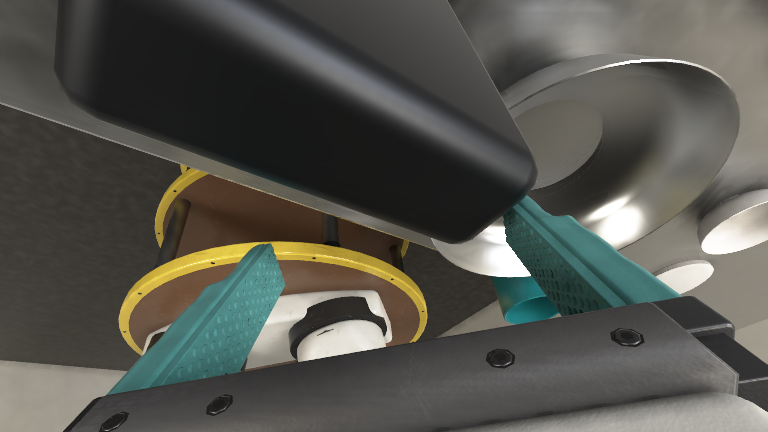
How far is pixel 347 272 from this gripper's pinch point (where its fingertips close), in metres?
0.443

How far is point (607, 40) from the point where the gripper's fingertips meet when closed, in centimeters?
35.0

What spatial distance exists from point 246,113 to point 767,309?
4.638 ft

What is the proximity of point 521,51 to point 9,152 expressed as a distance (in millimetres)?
1821

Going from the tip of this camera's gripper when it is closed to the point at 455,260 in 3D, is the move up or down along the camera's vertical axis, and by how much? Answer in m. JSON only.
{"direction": "down", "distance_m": 0.045}

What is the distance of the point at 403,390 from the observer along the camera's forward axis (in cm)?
6.3

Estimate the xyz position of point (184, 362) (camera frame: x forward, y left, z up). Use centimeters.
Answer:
(10.7, 5.6, -4.1)

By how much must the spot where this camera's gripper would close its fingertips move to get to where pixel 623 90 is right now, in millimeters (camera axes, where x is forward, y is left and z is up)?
(221, -252, 146)

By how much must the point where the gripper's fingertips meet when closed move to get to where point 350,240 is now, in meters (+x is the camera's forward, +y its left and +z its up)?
(0.737, 0.083, -0.046)

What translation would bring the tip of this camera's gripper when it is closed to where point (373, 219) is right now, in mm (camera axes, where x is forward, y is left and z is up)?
(365, 17, 8)

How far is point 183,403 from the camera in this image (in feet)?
0.235

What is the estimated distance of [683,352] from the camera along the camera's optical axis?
0.189 ft

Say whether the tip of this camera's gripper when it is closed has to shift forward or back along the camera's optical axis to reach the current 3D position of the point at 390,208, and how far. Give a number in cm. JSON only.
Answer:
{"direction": "back", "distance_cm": 5.8}

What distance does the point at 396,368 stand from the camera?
0.068 m

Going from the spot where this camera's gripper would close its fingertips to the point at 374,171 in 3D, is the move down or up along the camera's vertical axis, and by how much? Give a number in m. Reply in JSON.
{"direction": "up", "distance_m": 0.026}

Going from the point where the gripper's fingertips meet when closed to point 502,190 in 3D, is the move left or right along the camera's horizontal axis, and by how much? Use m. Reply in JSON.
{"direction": "right", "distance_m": 0.037}

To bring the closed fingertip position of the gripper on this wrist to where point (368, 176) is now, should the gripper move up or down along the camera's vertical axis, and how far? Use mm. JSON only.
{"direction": "up", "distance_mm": 25}

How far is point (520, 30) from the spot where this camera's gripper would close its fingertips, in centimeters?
29.0

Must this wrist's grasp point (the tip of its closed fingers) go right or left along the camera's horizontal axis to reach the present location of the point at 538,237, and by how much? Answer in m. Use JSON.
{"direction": "right", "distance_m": 0.051}

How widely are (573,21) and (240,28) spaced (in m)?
0.380
